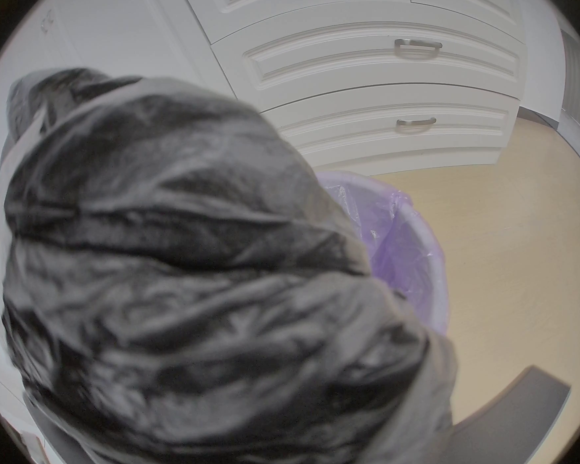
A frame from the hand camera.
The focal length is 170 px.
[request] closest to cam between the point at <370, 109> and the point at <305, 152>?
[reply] point at <370, 109>
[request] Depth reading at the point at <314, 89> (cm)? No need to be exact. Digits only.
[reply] 30
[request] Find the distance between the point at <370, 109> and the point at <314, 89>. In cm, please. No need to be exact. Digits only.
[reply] 13
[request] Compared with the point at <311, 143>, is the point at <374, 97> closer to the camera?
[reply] yes
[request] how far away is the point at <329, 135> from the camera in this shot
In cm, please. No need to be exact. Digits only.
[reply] 38
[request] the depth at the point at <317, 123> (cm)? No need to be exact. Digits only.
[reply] 36
